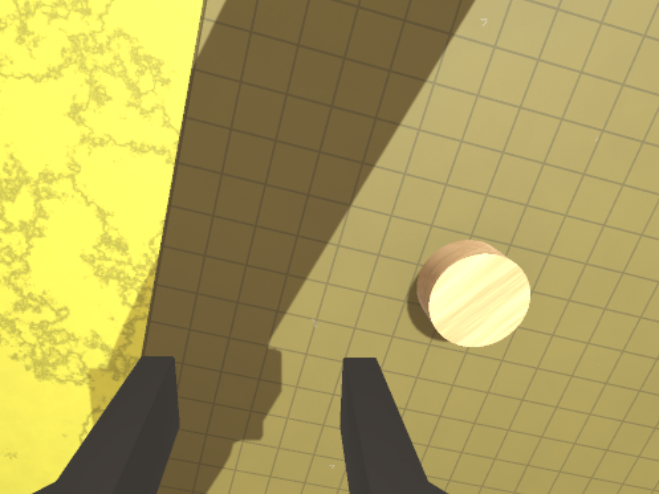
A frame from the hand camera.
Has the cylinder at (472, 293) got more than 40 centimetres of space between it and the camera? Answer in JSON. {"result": false}
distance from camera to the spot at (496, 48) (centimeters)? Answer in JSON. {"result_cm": 19.9}
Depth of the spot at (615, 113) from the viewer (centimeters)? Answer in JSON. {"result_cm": 21.2}
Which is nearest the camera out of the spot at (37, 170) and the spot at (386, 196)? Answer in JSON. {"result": "spot at (386, 196)"}
